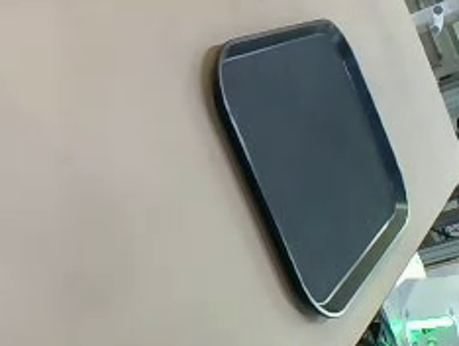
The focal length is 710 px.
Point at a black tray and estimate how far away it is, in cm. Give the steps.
Position in the image: (299, 116)
Edge pixels: (264, 33), (367, 274)
Size in the image = sqrt((367 - 264)^2 + (274 - 33)^2) = 262 px
Actual size: about 26.1 cm
Distance = focal length * actual size / size in the image = 710 * 26.1 / 262 = 70.7 cm
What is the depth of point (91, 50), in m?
0.454
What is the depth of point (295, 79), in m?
0.705
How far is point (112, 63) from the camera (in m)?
0.470
